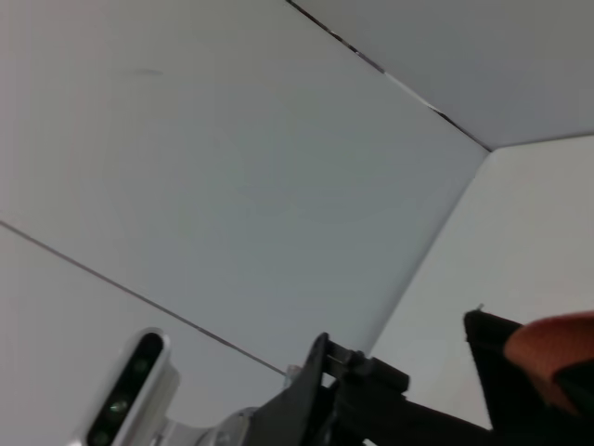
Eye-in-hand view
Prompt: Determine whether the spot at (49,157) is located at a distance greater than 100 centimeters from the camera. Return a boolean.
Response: False

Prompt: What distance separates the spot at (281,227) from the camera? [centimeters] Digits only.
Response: 70.9

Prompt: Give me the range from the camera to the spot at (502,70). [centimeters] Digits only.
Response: 58.7

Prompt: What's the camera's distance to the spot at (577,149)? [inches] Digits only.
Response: 24.1

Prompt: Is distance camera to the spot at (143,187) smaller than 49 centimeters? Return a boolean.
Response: False

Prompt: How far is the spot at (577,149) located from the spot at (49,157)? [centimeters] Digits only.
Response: 57.7

